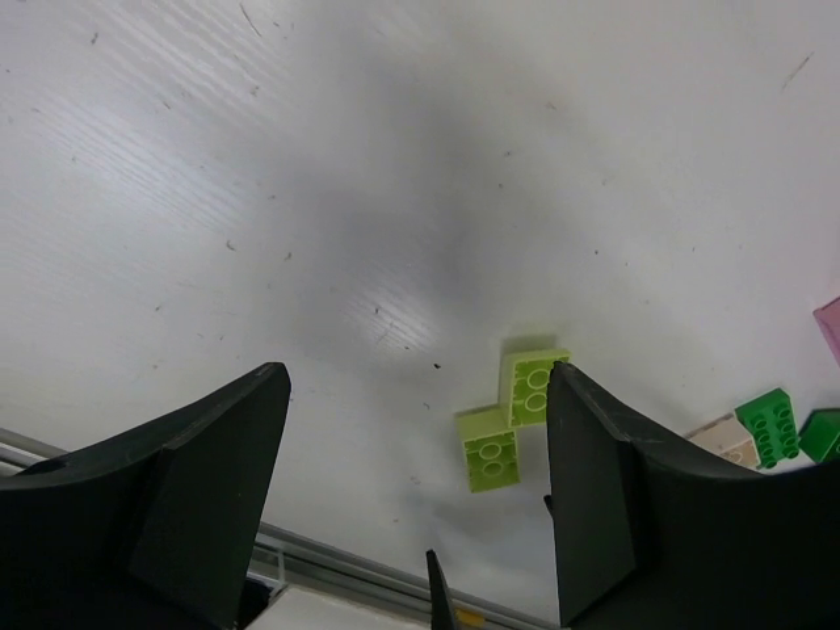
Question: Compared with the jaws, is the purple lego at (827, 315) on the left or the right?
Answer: right

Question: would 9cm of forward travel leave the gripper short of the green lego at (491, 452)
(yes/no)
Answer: no

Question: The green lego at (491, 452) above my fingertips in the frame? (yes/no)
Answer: no

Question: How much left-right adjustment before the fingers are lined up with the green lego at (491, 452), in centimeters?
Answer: right 4.7

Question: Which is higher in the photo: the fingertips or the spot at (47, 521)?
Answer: the fingertips

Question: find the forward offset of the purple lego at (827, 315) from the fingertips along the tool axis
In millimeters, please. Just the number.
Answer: 112

